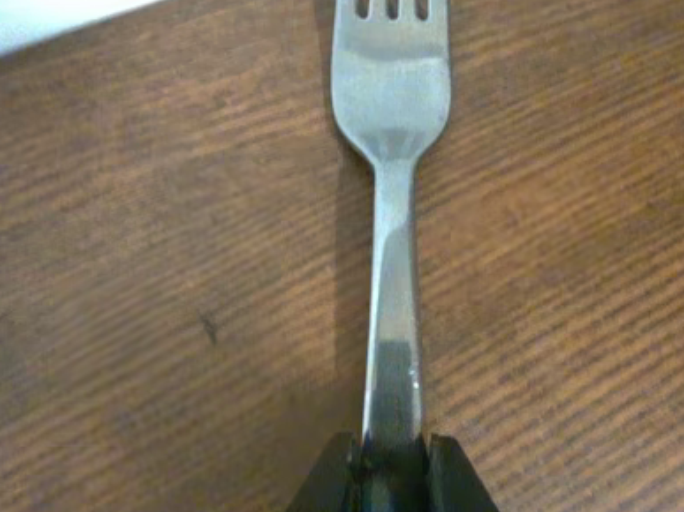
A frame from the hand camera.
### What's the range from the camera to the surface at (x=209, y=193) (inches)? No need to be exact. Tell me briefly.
The camera sees the surface at (x=209, y=193) at a depth of 5 inches.

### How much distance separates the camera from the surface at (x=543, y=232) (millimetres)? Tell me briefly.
In this image, the depth of the surface at (x=543, y=232) is roughly 113 millimetres.

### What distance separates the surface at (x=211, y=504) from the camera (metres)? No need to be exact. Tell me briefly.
In camera coordinates, the surface at (x=211, y=504) has a depth of 0.10 metres.

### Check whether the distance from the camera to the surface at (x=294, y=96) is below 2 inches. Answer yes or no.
no

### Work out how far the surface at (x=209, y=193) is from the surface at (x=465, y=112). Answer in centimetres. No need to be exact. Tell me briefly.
The surface at (x=209, y=193) and the surface at (x=465, y=112) are 6 centimetres apart.

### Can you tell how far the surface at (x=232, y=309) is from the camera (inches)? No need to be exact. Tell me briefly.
Relative to the camera, the surface at (x=232, y=309) sits at a depth of 4 inches.

